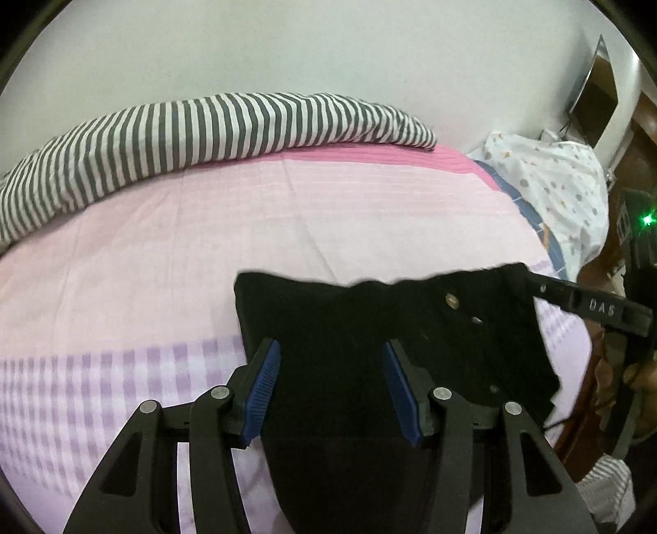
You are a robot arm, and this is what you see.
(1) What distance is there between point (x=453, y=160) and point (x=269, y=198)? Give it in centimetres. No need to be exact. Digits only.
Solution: 45
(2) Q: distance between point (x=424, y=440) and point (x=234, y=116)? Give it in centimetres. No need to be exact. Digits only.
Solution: 37
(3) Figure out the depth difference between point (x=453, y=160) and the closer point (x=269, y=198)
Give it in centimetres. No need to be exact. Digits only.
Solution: 21
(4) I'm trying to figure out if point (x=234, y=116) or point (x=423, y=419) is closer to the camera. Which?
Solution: point (x=423, y=419)
